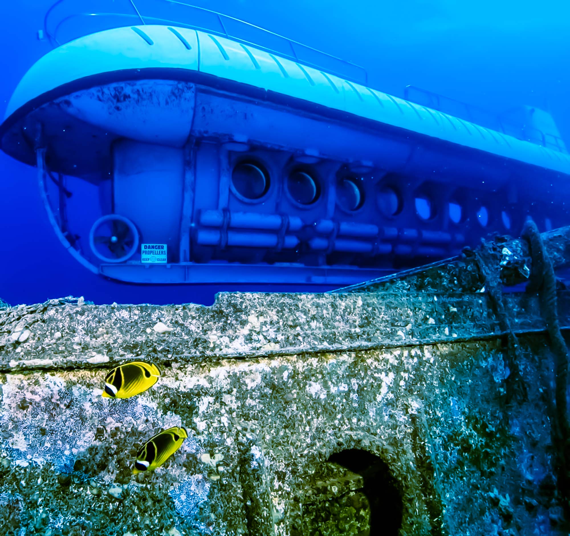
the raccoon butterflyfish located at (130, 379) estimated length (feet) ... 0.6
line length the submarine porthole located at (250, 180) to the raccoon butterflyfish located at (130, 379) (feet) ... 12.7
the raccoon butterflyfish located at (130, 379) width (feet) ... 0.3
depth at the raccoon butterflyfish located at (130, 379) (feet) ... 4.0
